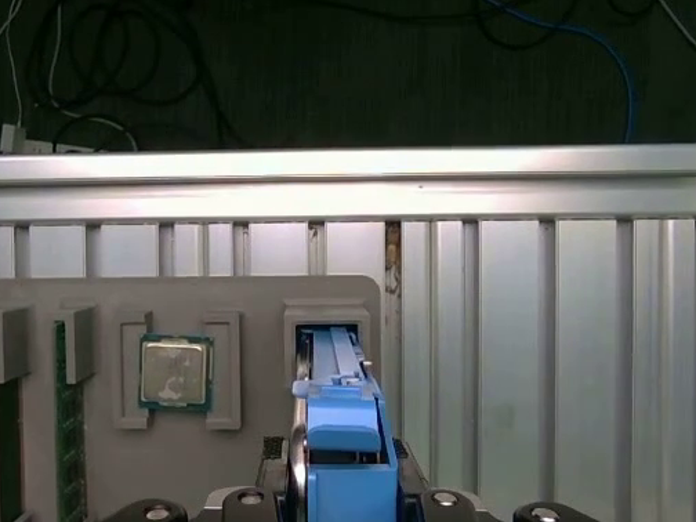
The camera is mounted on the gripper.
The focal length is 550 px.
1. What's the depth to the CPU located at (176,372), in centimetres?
about 27.0 cm
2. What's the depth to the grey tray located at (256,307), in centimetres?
about 27.9 cm
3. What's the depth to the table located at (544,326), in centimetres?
about 28.4 cm
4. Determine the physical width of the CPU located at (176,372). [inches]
about 1.4 in
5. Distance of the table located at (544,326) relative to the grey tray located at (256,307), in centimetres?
about 15.1 cm
